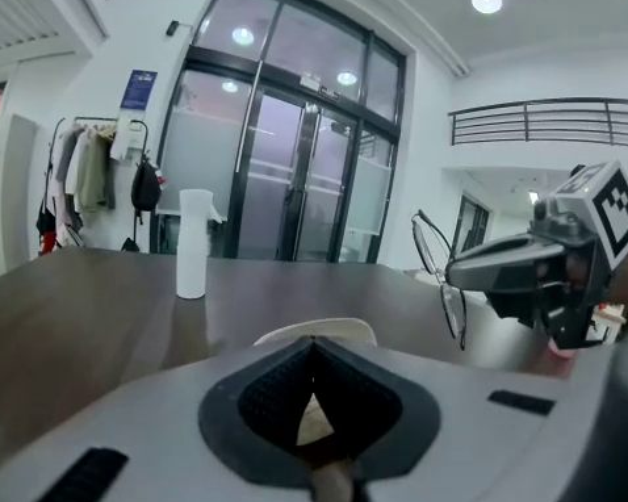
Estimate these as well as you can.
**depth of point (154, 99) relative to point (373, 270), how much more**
The front-to-back separation from point (373, 270) back to point (154, 99) is 0.56m.

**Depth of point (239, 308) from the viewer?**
From where the picture was taken, point (239, 308) is about 0.34m away.

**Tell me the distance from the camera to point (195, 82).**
The camera's distance to point (195, 82) comes out to 1.67m.

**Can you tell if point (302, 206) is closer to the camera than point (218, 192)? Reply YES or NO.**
NO

